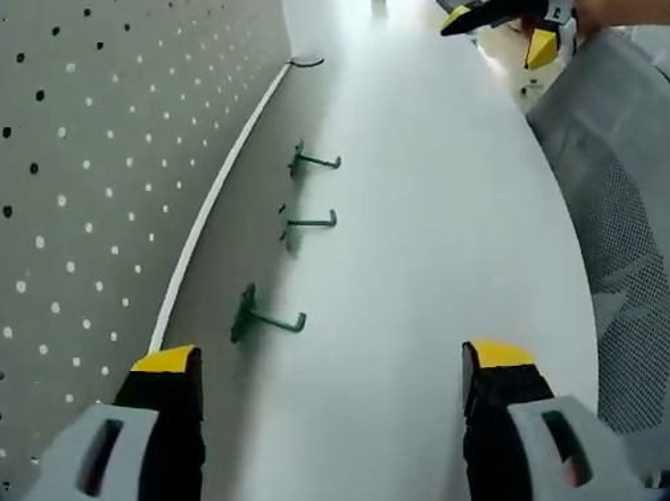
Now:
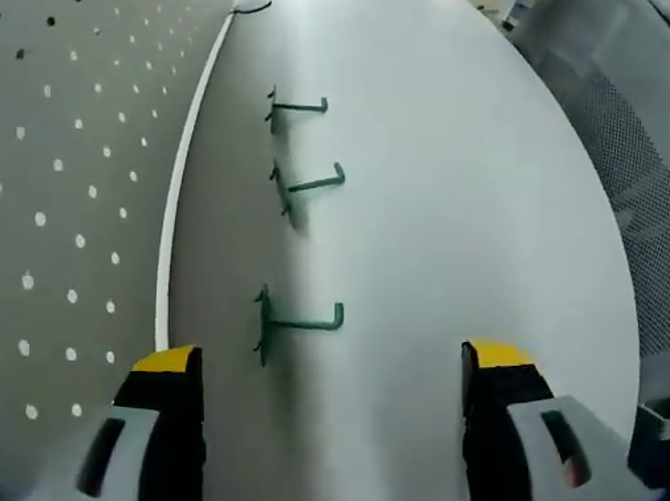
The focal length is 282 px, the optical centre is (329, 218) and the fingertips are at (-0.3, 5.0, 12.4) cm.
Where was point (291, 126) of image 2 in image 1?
[307, 175]
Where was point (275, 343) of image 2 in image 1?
[249, 331]
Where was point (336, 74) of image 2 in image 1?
[358, 136]
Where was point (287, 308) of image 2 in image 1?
[265, 308]
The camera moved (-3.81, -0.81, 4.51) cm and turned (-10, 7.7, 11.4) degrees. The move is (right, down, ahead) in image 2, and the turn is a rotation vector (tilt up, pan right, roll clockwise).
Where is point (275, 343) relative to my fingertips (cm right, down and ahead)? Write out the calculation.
In image 1: (249, 331)
Lens distortion: small
With the camera's turn undone = (249, 331) rotated by (10, -7.7, -11.4) degrees = (232, 298)
Shift in y = 298 - 343 = -45 px
Pixels from centre = 298 - 218 = 80 px
Depth = (focal length * move down - pixels from centre * move ahead) / shift = (282 * (-0.81) - 80 * 4.51) / (-45) = (-228.42 - 360.8) / (-45) = -589.22 / (-45) = 13.1 cm
Right of the camera ~ -2.8 cm
Down from the camera ~ 6.4 cm
From the fingertips = (right, down, depth) - fingertips = (-2.8, 6.4, 13.1) - (-0.3, 5.0, 12.4) = (-2.5, 1.4, 0.7) cm
Between the fingers? maybe
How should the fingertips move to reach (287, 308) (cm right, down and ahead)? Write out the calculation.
In image 1: (265, 308)
Lens distortion: small
With the camera's turn undone = (265, 308) rotated by (10, -7.7, -11.4) degrees = (242, 273)
Shift in x = 242 - 287 = -45 px
Pixels from centre = 242 - 329 = -87 px
Depth = (focal length * move right - pixels from centre * move ahead) / shift = (282 * (-3.81) - (-87) * 4.51) / (-45) = (-1074.42 - (-392.37)) / (-45) = -682.05 / (-45) = 15.2 cm
Right of the camera ~ -2.4 cm
Down from the camera ~ 5.1 cm
From the fingertips = (right, down, depth) - fingertips = (-2.4, 5.1, 15.2) - (-0.3, 5.0, 12.4) = (-2.1, 0.1, 2.8) cm
Between the fingers? no
